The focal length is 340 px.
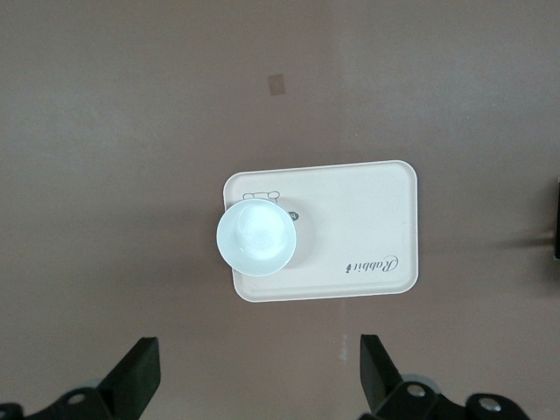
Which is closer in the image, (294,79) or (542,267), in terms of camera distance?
(294,79)

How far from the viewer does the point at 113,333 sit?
606 mm

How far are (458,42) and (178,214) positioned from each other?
505mm

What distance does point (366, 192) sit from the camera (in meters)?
0.54

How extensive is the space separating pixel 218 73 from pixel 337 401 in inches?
23.55

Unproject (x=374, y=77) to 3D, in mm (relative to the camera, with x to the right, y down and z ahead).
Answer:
(139, -206, 509)

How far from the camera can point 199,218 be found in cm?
56.1

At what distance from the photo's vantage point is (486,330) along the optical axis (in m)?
0.58

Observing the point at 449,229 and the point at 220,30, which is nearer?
the point at 220,30

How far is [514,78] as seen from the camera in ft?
1.64

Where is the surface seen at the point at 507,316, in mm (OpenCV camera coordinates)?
(381, 174, 570)

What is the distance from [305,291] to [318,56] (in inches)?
14.76

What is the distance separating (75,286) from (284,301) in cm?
37.0

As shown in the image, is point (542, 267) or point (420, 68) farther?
point (542, 267)

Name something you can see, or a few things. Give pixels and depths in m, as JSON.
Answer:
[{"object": "bowl", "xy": [255, 236], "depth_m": 0.545}, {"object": "tray", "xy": [367, 227], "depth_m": 0.550}]

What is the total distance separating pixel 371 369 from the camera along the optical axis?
12.9cm

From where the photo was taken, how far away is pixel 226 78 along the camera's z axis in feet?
1.70

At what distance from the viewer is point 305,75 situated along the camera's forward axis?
513 mm
